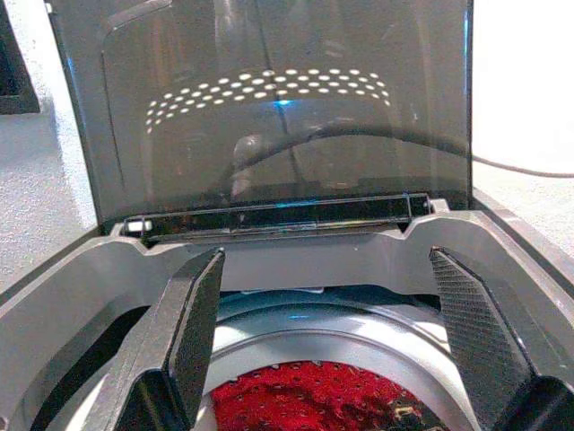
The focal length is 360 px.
the surface at [273, 126] distance from lens (mm): 396
the surface at [265, 284] depth (mm): 407
farther item, the surface at [439, 30] vs the surface at [118, 184]: surface at [118, 184]
the surface at [44, 343] vs the surface at [306, 72] nearer: surface at [44, 343]
the surface at [376, 28] distance from viewpoint (mm): 345
range the surface at [118, 184] to the surface at [44, 343] (mm): 179
